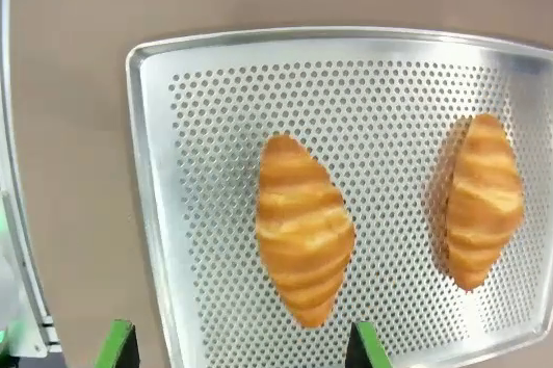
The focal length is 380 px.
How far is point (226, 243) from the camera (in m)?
0.292
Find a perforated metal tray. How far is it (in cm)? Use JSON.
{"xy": [373, 99], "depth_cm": 26.8}
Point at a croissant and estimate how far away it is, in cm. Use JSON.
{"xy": [304, 227], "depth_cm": 24.2}
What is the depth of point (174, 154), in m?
0.275
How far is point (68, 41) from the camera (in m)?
0.252
